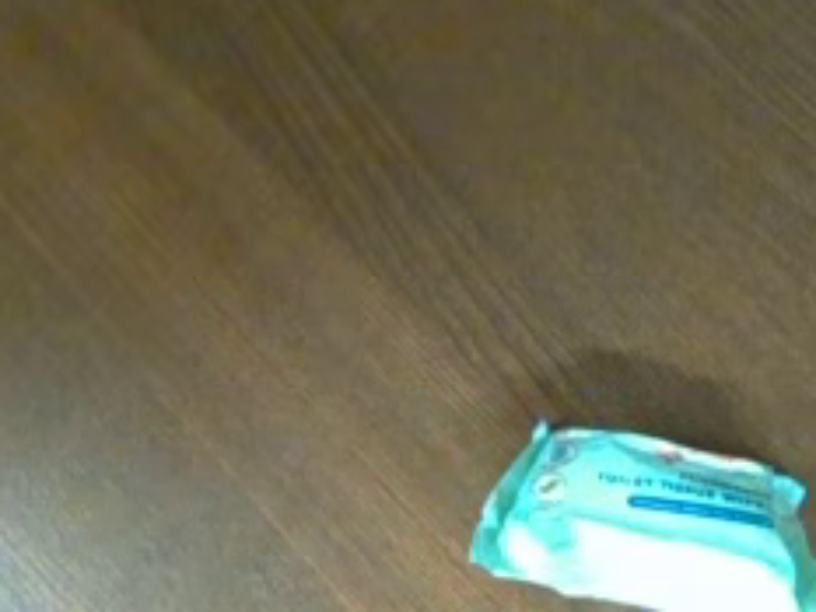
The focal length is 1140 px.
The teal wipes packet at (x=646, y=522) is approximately 2 inches in width.
